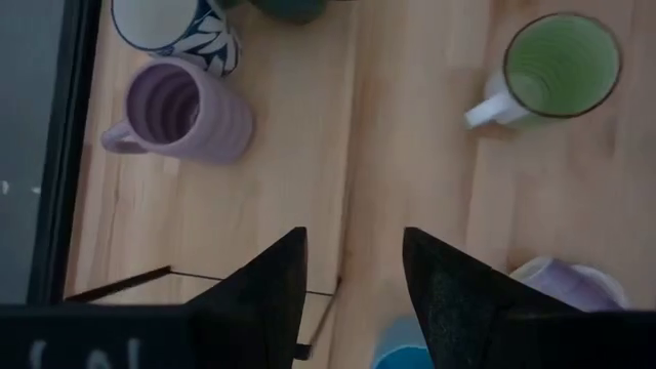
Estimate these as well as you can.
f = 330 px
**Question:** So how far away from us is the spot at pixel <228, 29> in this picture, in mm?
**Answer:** It's about 327 mm away.

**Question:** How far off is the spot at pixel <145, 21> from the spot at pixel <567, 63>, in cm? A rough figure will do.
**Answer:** That's roughly 38 cm.

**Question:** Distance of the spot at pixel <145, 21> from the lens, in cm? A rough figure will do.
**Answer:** It's roughly 29 cm from the lens.

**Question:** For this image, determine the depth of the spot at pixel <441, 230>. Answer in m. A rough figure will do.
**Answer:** Estimated at 0.38 m.

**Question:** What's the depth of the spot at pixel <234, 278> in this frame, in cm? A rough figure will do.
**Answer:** Roughly 7 cm.

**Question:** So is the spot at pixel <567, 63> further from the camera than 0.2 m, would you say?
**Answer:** yes

